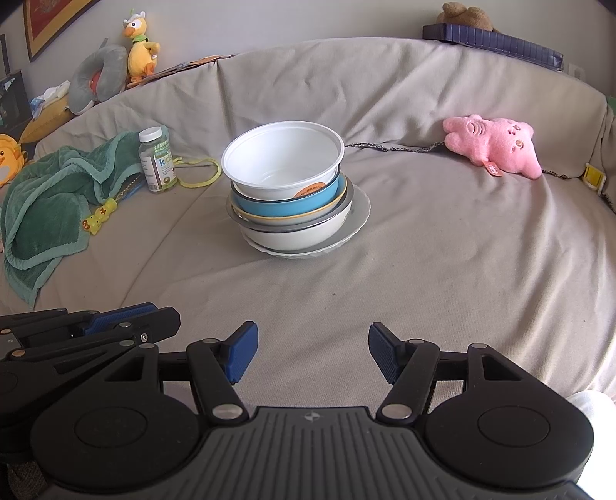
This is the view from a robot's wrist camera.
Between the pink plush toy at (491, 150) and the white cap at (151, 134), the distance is 76.4 cm.
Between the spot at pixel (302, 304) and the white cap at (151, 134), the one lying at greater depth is the white cap at (151, 134).
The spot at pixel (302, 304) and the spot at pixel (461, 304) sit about 19.0 cm from each other.
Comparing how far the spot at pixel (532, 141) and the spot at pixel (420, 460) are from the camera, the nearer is the spot at pixel (420, 460).
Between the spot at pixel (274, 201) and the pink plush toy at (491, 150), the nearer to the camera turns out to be the spot at pixel (274, 201).
